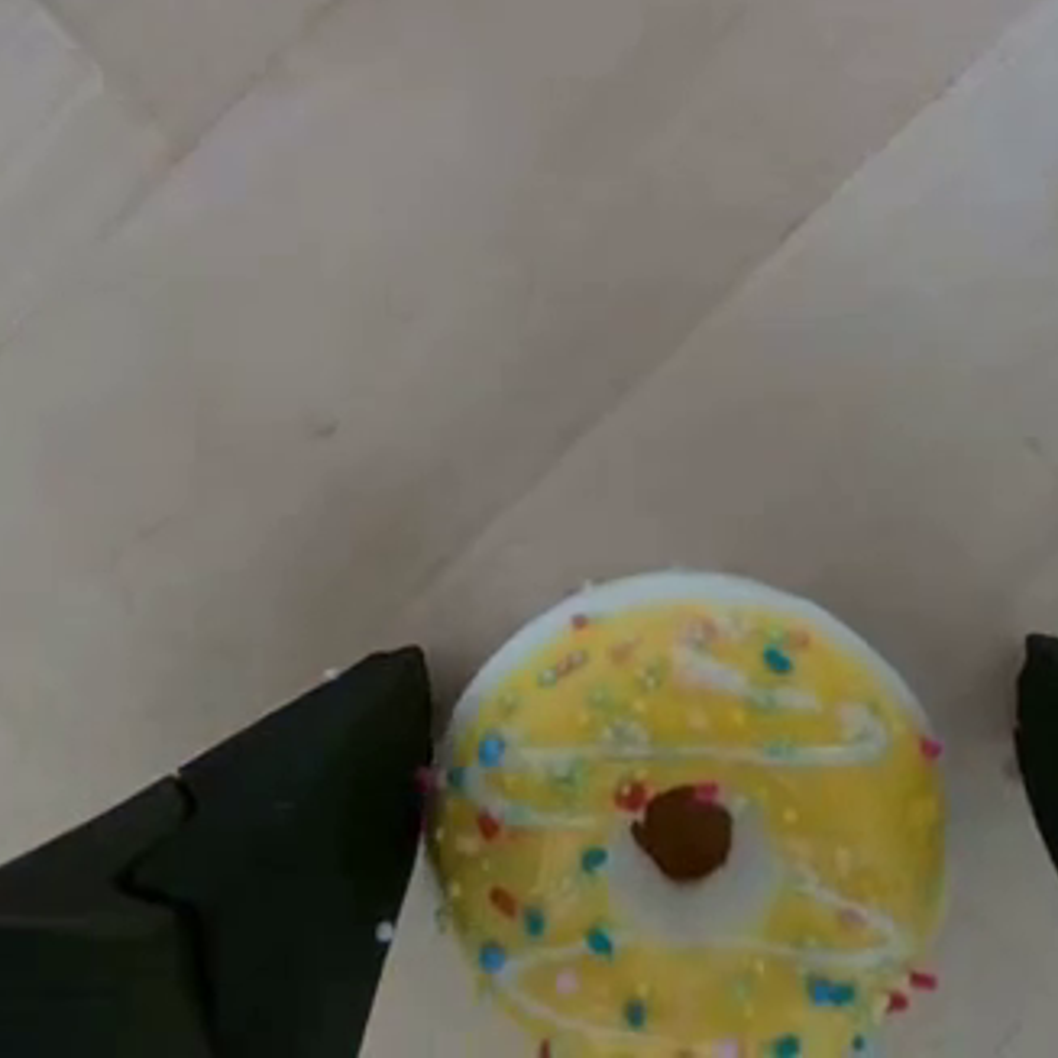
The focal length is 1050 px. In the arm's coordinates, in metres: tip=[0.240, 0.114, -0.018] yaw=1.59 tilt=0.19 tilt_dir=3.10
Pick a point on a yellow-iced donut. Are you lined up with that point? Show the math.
Yellow-iced donut: at (684, 816)
Going straight down, the gripper lands at: (713, 668)
Error right in the picture ≈ -0.004 m
Error up in the picture ≈ -0.010 m
Picture right, in the arm's axes = (cos(yaw), sin(yaw)) = (cos(1.59), sin(1.59)) = (-0.019, 1.000)
Picture up, in the arm's axes = (-sin(yaw), cos(yaw)) = (-1.000, -0.019)
Move = error right × picture right + error up × picture up = -0.004 × (-0.019, 1.000) + (-0.010) × (-1.000, -0.019) = (0.010, -0.004) m
Target = tip + move = (0.240, 0.114) + (0.010, -0.004) = (0.250, 0.110) m
Length of the move = √(0.010² + (-0.004)²) = 0.011 m
Lined up (within 0.02 m)? 0.011 < 0.02, so yes
